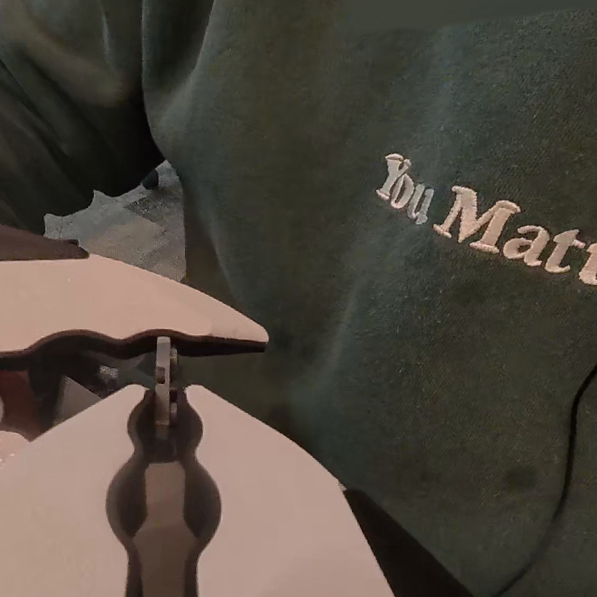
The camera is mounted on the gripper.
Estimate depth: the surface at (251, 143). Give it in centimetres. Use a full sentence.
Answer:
The distance from the camera to the surface at (251, 143) is 28.1 cm.
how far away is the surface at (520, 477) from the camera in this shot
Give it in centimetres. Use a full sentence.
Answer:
The distance between the lens and the surface at (520, 477) is 22.8 cm.
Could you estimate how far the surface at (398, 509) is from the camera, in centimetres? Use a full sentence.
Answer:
Looking through the camera, the surface at (398, 509) is about 24.7 cm away.
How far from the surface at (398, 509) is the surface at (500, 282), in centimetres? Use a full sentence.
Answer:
The actual distance between the surface at (500, 282) and the surface at (398, 509) is close to 9.8 cm.
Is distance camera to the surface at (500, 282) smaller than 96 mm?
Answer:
no
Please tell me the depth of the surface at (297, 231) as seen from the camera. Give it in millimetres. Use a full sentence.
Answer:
From the lens, the surface at (297, 231) is about 272 mm away.
